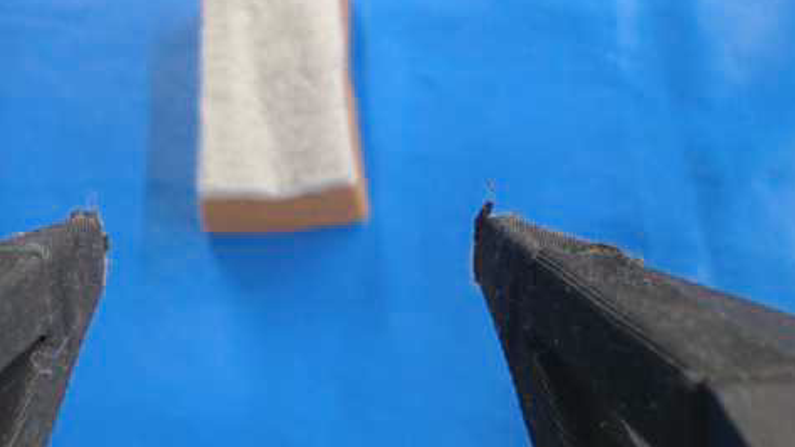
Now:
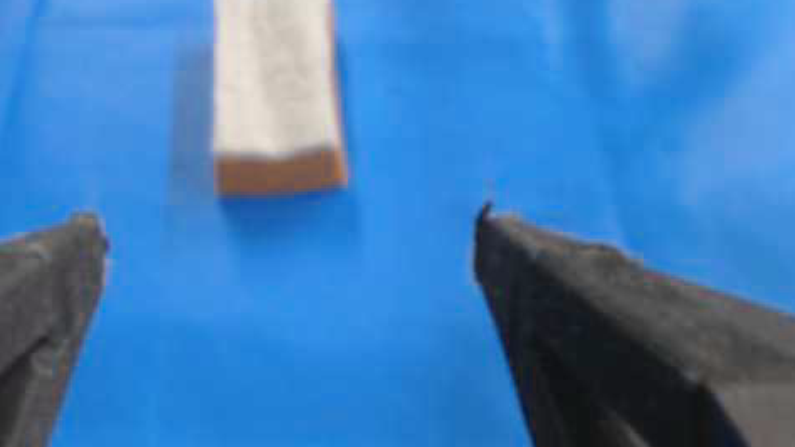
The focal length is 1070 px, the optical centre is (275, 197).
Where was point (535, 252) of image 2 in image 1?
on the gripper
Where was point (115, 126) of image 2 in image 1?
[77, 135]
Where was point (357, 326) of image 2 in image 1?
[382, 418]
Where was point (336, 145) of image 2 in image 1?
[354, 177]
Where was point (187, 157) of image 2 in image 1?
[167, 177]
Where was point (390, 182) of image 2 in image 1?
[422, 215]
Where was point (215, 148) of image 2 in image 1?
[201, 179]
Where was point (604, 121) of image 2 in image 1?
[690, 133]
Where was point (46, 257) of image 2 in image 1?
on the gripper
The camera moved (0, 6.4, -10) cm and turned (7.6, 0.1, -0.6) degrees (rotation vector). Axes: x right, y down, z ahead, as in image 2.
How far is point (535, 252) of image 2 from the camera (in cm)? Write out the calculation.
In image 1: it moves with the camera, so can't triangulate
Estimated depth: about 13.6 cm
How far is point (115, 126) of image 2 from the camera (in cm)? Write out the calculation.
In image 1: (77, 135)
Lens distortion: small
With the camera's turn undone = (77, 135) rotated by (-7.6, -0.1, 0.6) degrees = (75, 275)
Parallax in y = 275 - 126 = 149 px
Pixels from centre = 275 - 197 = 78 px
Depth = (focal length * move down - pixels from centre * move ahead) / parallax = (1070 * 6.4 - 78 * (-10)) / 149 = (6848 - (-780)) / 149 = 7628 / 149 = 51.2 cm
